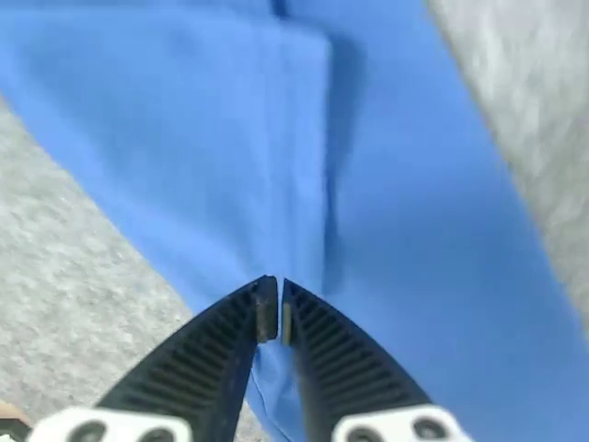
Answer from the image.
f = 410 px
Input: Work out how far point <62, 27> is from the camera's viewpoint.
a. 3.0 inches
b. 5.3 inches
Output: b. 5.3 inches
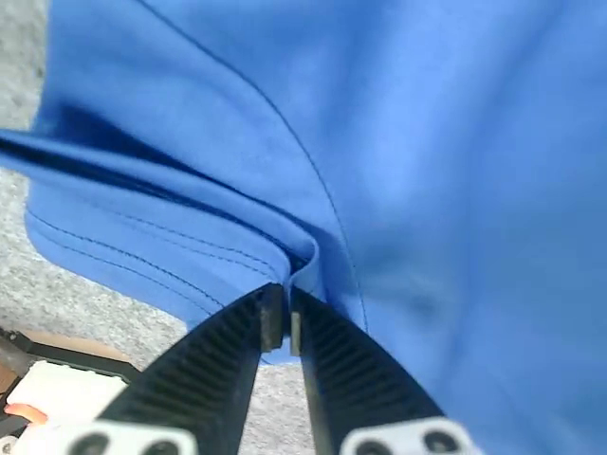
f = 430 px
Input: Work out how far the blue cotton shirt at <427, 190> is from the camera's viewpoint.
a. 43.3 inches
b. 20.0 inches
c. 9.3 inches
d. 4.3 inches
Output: d. 4.3 inches
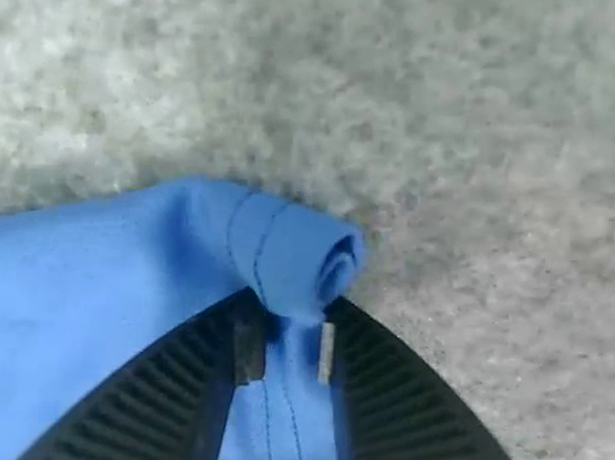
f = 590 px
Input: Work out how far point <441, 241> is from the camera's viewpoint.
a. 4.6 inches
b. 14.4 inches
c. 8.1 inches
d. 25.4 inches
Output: a. 4.6 inches
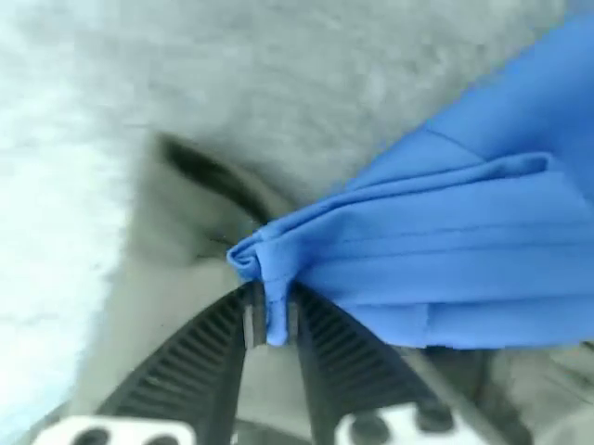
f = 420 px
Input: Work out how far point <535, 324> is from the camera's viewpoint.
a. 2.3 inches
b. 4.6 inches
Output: b. 4.6 inches
